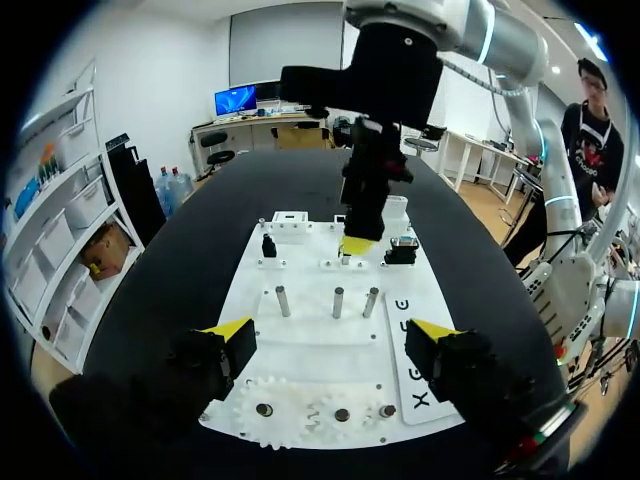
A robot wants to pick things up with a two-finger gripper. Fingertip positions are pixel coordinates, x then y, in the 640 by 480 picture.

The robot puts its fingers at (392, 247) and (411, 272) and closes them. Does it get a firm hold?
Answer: Yes

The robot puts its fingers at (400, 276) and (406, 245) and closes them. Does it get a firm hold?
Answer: Yes

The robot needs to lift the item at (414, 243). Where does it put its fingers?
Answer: [[375, 256], [421, 258]]

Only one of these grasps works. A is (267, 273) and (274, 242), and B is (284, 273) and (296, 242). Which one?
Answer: A

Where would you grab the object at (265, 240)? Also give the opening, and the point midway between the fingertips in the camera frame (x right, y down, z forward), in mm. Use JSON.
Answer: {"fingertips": [[251, 265], [287, 247]], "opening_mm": 53, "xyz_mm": [-73, 15, 251]}

